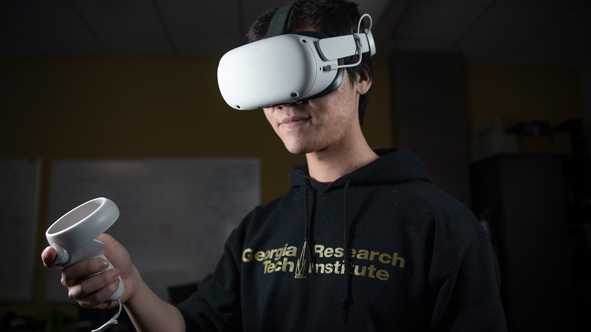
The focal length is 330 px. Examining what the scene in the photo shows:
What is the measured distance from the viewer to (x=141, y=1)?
2.24 meters

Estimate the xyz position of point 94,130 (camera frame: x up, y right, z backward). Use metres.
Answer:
(0.32, -1.78, -2.90)

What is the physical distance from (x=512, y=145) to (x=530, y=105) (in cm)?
74

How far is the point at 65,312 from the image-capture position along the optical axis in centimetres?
264

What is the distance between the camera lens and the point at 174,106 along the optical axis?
117 inches

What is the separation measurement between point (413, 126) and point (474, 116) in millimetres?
799

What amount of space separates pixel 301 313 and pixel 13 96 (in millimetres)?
3447

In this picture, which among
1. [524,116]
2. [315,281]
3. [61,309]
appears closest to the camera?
[315,281]

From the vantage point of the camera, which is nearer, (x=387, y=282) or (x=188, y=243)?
(x=387, y=282)

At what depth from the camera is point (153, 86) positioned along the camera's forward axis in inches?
117

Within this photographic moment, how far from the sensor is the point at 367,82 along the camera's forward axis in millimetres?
851

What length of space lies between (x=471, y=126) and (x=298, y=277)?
3.07 meters

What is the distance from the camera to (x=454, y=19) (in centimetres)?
256

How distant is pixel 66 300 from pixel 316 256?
283cm

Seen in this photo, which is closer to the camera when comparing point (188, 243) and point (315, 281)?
point (315, 281)

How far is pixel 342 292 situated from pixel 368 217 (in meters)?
0.17

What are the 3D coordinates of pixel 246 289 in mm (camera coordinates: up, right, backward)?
(-305, -122, -805)

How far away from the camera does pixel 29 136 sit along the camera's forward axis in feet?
9.37

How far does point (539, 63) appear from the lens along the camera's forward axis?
3287 mm

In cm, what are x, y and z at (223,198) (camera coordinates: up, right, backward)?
(-29, -64, -288)

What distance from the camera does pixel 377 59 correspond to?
3.12 metres

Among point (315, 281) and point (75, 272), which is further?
point (315, 281)

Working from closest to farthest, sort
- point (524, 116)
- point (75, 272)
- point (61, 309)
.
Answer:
point (75, 272), point (61, 309), point (524, 116)
